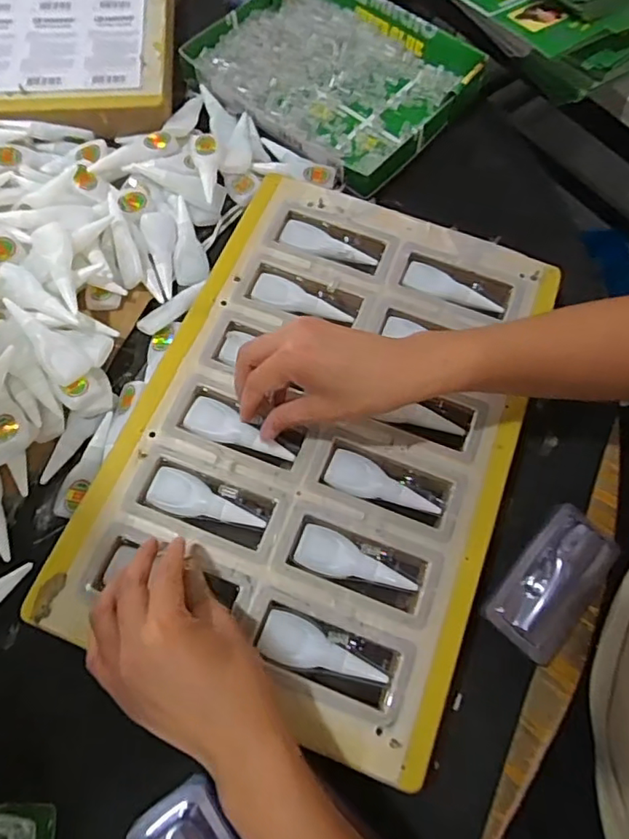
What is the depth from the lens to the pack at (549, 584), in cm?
41.9
